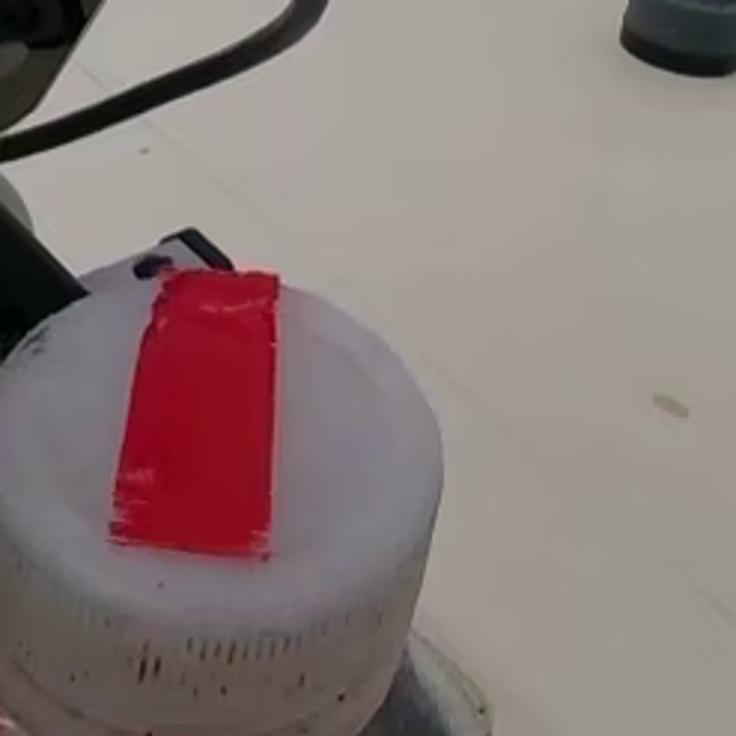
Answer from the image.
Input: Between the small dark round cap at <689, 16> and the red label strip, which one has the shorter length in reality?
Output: the red label strip
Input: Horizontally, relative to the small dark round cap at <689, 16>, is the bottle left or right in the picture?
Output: left
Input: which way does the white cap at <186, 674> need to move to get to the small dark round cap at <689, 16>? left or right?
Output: right
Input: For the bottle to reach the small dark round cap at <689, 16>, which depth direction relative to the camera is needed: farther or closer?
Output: farther
